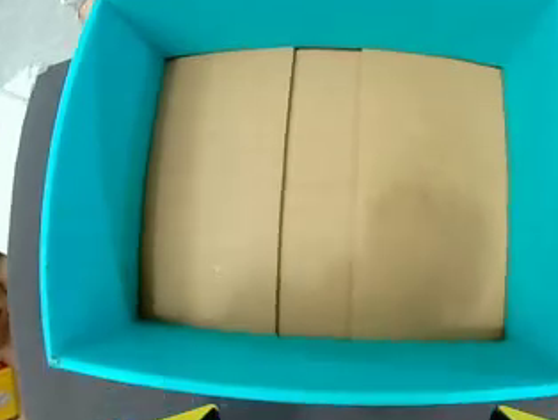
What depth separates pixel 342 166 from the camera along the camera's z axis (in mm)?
337

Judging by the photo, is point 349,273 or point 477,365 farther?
point 349,273

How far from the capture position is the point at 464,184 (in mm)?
314

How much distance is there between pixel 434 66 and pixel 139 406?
0.467m

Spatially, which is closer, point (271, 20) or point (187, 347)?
point (187, 347)

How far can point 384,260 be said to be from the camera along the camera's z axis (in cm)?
31.9

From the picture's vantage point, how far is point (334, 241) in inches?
12.98

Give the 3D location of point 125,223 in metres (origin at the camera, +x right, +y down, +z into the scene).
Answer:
(-0.148, 0.008, 0.340)

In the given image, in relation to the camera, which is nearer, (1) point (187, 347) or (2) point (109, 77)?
(1) point (187, 347)

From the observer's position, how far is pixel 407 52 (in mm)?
339

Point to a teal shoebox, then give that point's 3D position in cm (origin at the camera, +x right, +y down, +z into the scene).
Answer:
(326, 367), at (2.9, 10.5, 23.5)

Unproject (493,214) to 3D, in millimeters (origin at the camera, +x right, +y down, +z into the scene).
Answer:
(195, -1, 306)

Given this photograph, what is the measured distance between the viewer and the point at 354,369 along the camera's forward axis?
0.229 m

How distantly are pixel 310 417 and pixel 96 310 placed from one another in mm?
220

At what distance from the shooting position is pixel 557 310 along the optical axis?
0.664 ft

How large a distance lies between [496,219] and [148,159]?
1.142ft

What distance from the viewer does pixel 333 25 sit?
1.033 feet
